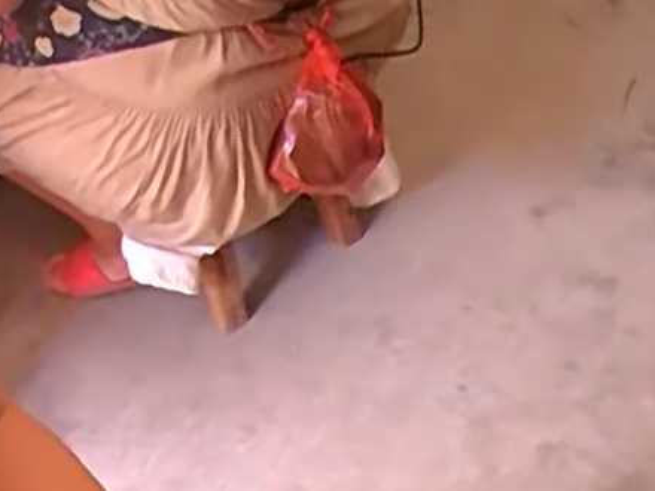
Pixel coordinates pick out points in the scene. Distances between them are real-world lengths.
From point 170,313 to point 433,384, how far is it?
466 millimetres

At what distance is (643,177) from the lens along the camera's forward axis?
1649mm

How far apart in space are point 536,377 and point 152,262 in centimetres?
56.2

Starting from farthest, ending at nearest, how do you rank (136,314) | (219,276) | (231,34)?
1. (136,314)
2. (219,276)
3. (231,34)

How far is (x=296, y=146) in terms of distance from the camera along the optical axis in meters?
1.095

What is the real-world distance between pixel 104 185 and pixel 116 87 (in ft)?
0.414

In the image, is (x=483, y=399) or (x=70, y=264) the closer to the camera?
(x=483, y=399)

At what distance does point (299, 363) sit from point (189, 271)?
23.4 centimetres

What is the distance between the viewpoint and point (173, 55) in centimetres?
101.3

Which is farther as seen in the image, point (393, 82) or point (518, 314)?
point (393, 82)

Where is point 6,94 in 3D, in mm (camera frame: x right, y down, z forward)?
(-389, -183, 1111)

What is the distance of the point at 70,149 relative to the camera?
108.7 centimetres

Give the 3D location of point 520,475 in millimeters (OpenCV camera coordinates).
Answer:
(251, 300, 1188)

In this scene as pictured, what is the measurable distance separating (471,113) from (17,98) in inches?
35.48

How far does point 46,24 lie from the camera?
107.1 centimetres

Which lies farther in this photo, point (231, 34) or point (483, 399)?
point (483, 399)

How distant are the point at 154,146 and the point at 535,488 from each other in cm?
64.5

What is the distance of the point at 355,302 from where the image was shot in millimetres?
1449

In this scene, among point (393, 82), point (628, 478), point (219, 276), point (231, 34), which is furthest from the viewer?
point (393, 82)

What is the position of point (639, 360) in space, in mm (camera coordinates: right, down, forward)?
(451, 167, 1317)

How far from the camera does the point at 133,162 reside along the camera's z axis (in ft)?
3.546

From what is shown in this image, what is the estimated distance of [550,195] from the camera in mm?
1598

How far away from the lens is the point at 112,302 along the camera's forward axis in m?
1.556
